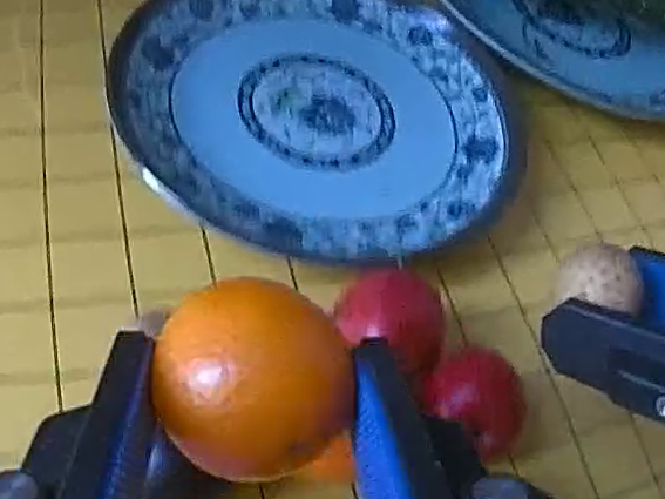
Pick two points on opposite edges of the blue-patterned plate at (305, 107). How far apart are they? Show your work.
True span ≈ 14.6 cm
Edges: (108, 72), (522, 155)
Span in the image = sqrt((522 - 108)^2 + (155 - 72)^2) = 422 px
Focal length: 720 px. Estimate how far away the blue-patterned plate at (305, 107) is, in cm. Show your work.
Depth = focal length * true span / span in the image = 720 * 14.6 / 422 = 24.9 cm
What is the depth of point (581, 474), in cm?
17.9
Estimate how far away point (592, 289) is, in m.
0.152
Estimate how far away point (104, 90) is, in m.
0.230
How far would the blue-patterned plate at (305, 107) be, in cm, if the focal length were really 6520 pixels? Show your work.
Depth = focal length * true span / span in the image = 6520 * 14.6 / 422 = 225.6 cm
